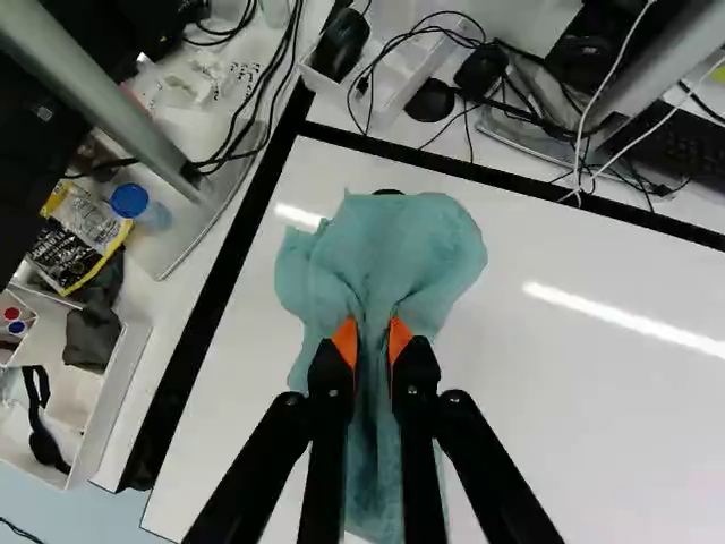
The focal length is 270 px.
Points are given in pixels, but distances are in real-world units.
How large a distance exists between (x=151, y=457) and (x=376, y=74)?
67.5cm

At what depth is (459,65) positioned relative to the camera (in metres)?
0.450

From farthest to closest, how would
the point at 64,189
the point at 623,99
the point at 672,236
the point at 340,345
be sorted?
the point at 64,189, the point at 672,236, the point at 623,99, the point at 340,345

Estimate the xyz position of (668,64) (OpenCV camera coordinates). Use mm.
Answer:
(310, -227, 262)

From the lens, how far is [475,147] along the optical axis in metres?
0.426

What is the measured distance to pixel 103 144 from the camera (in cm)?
45.4

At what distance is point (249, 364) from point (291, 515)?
7.52 inches

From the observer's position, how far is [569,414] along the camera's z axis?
0.352 meters

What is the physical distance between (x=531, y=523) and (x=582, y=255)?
428 millimetres

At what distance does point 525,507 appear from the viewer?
8.1 cm

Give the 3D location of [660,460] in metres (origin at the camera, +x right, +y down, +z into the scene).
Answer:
(0.381, 0.234, 0.338)

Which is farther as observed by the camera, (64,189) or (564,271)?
(64,189)

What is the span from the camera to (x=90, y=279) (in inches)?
16.75

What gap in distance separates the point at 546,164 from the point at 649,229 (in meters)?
0.185

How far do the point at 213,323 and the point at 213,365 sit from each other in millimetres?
109

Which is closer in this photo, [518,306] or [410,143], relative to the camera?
[518,306]

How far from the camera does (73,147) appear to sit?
1.077 ft

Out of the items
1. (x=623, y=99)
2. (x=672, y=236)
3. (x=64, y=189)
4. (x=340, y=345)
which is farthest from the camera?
(x=64, y=189)

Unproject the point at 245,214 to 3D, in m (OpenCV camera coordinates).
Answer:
(-0.219, -0.117, 0.468)

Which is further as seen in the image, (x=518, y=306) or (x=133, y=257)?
(x=133, y=257)

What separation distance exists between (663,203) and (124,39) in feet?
2.635

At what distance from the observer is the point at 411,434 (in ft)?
0.349

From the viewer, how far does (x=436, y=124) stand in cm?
43.5
